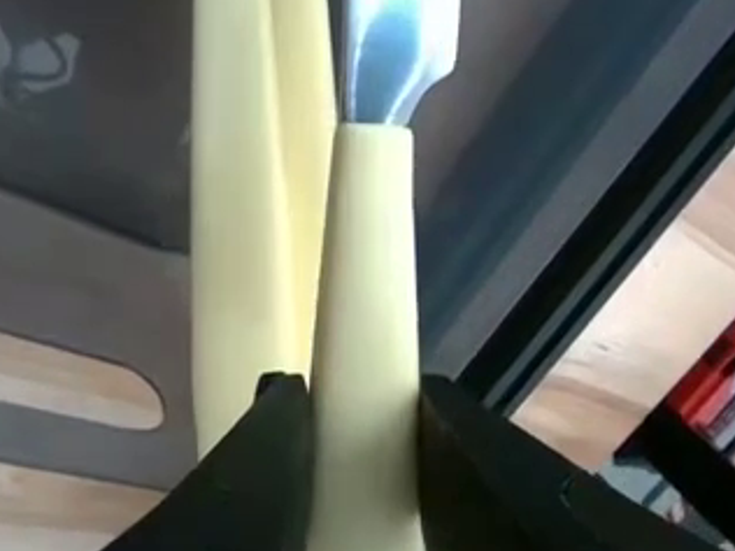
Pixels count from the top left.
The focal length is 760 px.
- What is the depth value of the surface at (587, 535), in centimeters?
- 6.6 cm
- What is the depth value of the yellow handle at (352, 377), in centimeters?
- 9.6 cm
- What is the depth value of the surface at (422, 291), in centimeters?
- 25.1 cm
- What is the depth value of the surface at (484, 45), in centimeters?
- 21.8 cm
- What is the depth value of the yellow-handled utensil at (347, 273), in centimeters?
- 9.8 cm
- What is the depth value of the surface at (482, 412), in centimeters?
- 9.6 cm
